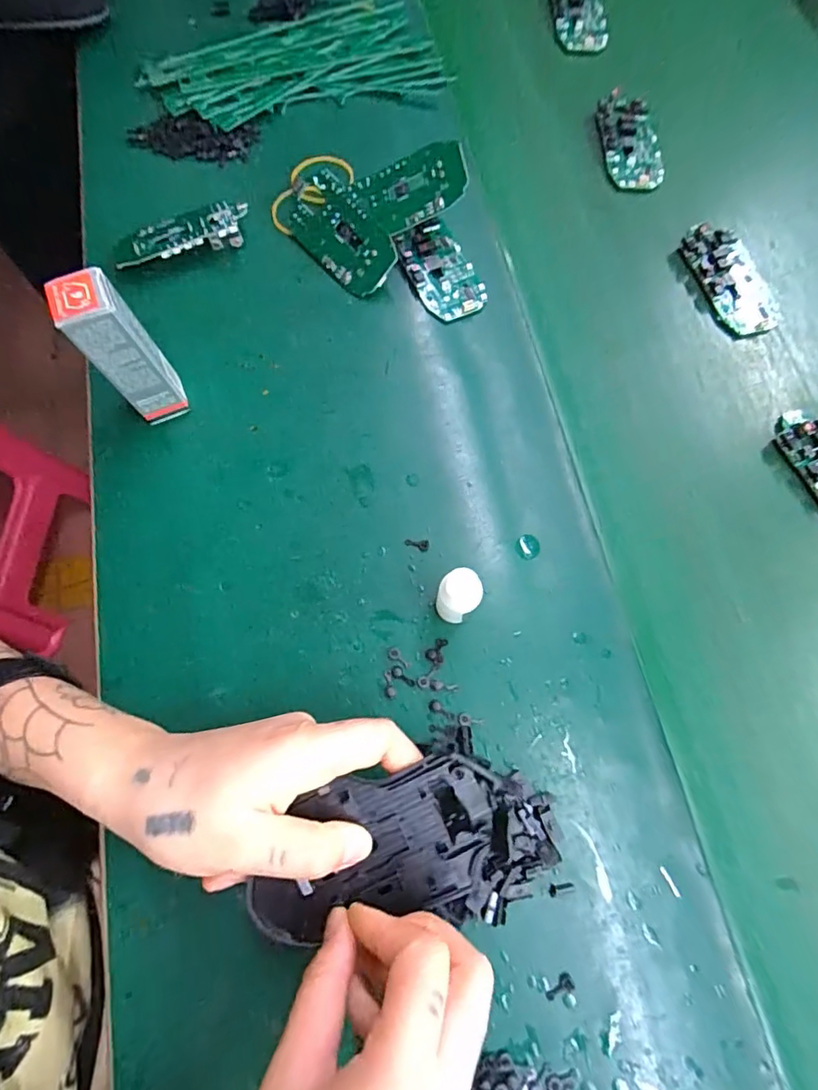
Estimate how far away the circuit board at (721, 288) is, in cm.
38.9
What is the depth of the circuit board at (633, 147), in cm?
42.5
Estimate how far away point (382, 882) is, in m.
0.236
